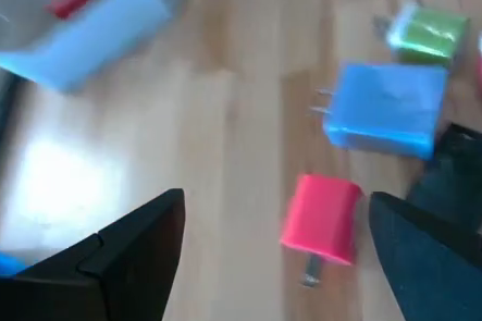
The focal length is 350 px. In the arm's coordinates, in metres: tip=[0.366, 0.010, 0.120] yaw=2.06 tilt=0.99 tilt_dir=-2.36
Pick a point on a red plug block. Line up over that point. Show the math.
Red plug block: at (324, 217)
Where the gripper would land: (343, 282)
Gap right in the image ≈ 0.002 m
Gap up in the image ≈ 0.023 m
Image right, in the arm's axes = (cos(yaw), sin(yaw)) = (cos(2.06), sin(2.06)) = (-0.470, 0.883)
Image up, in the arm's axes = (-sin(yaw), cos(yaw)) = (-0.883, -0.470)
Move = gap right · image right + gap up · image up = 0.002 · (-0.470, 0.883) + 0.023 · (-0.883, -0.470) = (-0.021, -0.009) m
Goal = tip + move = (0.366, 0.010) + (-0.021, -0.009) = (0.345, 0.001) m
Length of the move = √((-0.021)² + (-0.009)²) = 0.023 m
Lined up before the move (within 0.02 m)? 0.023 ≥ 0.02, so no
